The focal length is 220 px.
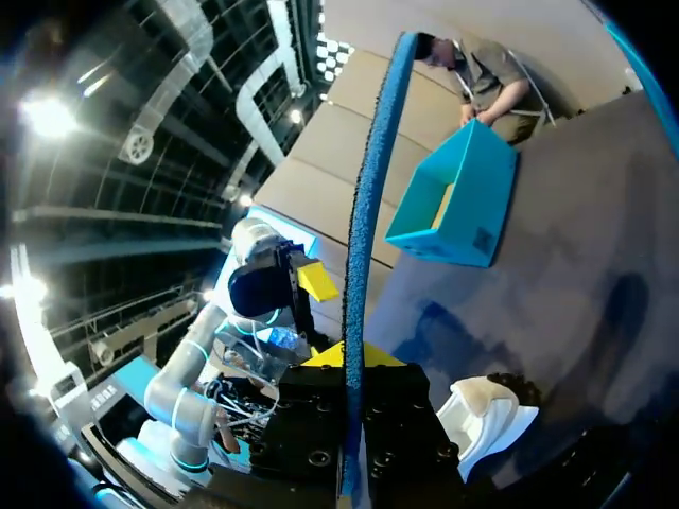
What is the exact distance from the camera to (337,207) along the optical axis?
206.6cm

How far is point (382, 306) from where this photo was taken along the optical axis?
2.853 feet

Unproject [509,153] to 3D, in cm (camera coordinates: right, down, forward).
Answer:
(35.8, -24.9, 38.1)

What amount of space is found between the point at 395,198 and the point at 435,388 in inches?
81.89

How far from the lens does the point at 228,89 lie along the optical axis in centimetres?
284.4

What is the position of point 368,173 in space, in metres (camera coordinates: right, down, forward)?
(0.004, -0.028, 0.066)

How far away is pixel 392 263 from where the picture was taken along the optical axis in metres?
2.08

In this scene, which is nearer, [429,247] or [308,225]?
[429,247]

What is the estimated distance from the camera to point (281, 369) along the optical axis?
2.29 metres

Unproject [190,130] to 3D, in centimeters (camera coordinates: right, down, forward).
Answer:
(-319.1, -252.6, 290.1)

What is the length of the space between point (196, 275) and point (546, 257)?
7410 mm

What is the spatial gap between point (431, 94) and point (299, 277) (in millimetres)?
2640

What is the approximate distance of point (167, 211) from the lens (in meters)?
3.50

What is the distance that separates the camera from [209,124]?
329.4cm

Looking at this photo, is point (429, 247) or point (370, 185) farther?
point (429, 247)

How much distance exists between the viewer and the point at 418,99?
1910 millimetres

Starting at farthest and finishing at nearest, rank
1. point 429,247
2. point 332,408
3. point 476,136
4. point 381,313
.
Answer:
point 381,313
point 429,247
point 476,136
point 332,408

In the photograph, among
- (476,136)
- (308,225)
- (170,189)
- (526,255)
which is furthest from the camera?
(170,189)

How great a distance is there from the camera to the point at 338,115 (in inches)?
82.20

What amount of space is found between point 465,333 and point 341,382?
1.228 feet

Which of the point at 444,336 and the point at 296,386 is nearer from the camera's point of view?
the point at 296,386

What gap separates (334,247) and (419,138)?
5.054 feet

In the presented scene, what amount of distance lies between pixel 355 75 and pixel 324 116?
0.62m
